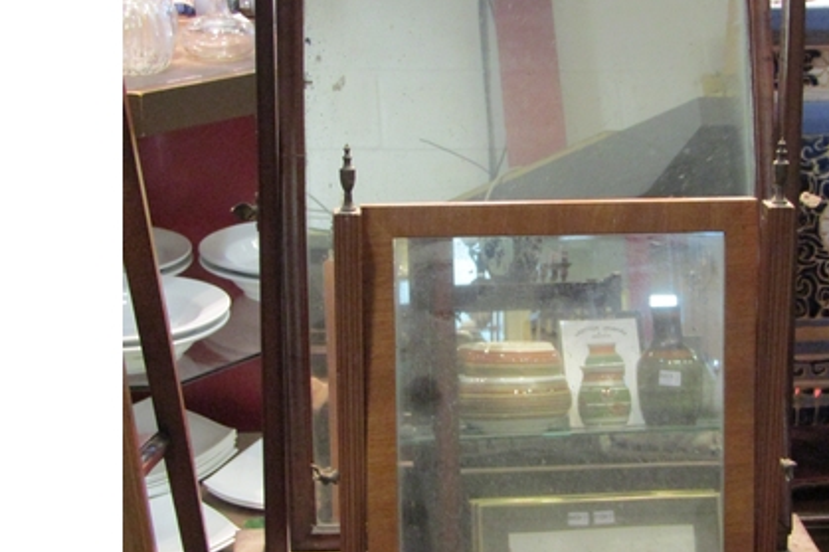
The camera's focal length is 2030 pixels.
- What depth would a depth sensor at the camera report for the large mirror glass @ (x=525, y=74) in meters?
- About 2.00 meters
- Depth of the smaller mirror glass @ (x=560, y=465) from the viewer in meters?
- About 1.87 meters
